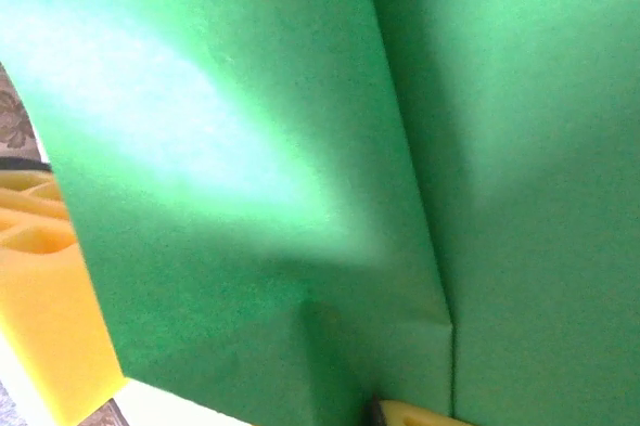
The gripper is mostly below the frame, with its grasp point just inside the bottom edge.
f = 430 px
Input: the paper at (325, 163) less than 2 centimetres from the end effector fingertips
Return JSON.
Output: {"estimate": false}
